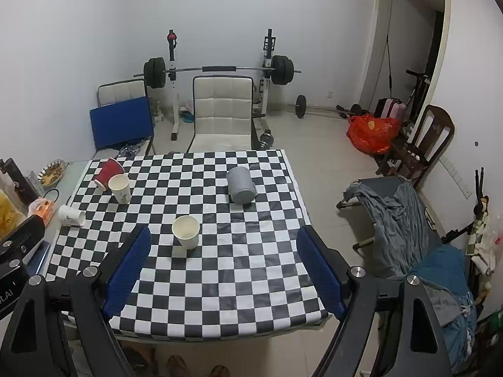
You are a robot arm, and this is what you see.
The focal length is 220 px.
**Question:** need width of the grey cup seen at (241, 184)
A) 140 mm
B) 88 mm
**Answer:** B

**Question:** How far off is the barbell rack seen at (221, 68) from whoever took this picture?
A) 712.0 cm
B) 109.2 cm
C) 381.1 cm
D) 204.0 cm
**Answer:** D

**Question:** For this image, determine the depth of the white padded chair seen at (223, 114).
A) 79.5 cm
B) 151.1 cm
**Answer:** B

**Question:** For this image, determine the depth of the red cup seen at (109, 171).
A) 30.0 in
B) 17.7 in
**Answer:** A

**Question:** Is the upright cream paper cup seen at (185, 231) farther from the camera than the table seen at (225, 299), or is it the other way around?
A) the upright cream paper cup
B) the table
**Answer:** A

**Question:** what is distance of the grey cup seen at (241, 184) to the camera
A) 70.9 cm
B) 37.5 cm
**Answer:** A

